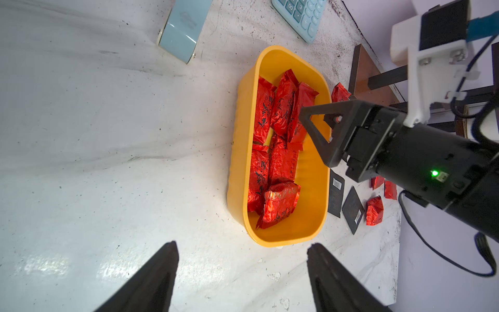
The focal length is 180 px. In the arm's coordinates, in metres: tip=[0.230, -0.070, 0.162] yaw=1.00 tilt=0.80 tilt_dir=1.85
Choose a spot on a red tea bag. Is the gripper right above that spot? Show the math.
Red tea bag: at (266, 93)
Spot straight below the gripper: (178, 208)
Gap right in the picture ≈ 0.116 m
Gap up in the picture ≈ 0.152 m
Picture right, in the arm's axes = (cos(yaw), sin(yaw)) = (cos(1.00), sin(1.00)) = (0.540, 0.841)
Picture up, in the arm's axes = (-sin(yaw), cos(yaw)) = (-0.841, 0.540)
Move = gap right × picture right + gap up × picture up = 0.116 × (0.540, 0.841) + 0.152 × (-0.841, 0.540) = (-0.065, 0.180) m
Target = tip + move = (0.230, -0.070) + (-0.065, 0.180) = (0.165, 0.110) m
Distance to move = √((-0.065)² + 0.180²) = 0.191 m
Lined up (within 0.02 m)? 0.191 ≥ 0.02, so no
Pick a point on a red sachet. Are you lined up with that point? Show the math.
Red sachet: at (283, 193)
Spot straight below the gripper: (178, 208)
Gap right in the picture ≈ 0.137 m
Gap up in the picture ≈ 0.012 m
Picture right, in the arm's axes = (cos(yaw), sin(yaw)) = (cos(1.00), sin(1.00)) = (0.540, 0.841)
Picture up, in the arm's axes = (-sin(yaw), cos(yaw)) = (-0.841, 0.540)
Move = gap right × picture right + gap up × picture up = 0.137 × (0.540, 0.841) + 0.012 × (-0.841, 0.540) = (0.064, 0.122) m
Target = tip + move = (0.230, -0.070) + (0.064, 0.122) = (0.294, 0.052) m
Distance to move = √(0.064² + 0.122²) = 0.138 m
Lined up (within 0.02 m)? 0.138 ≥ 0.02, so no
